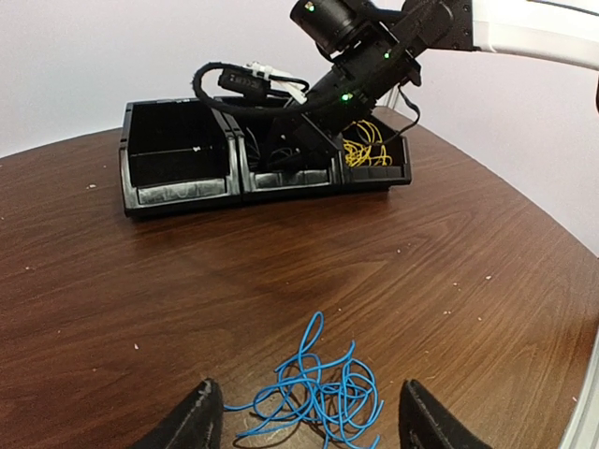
Taking depth into account, the spot at pixel (491, 233) and the spot at pixel (357, 125) are 26.3 centimetres apart.
In this photo, of the spot at pixel (531, 361) and the spot at pixel (409, 21), the one closer to the camera is the spot at pixel (409, 21).
The z-distance from the camera to the spot at pixel (179, 88) is 50.8 centimetres.
Depth-wise, of the spot at pixel (207, 114) and the spot at pixel (133, 367), the nearer is the spot at pixel (133, 367).
From the lens, the spot at pixel (491, 233) is about 42.5 centimetres away.
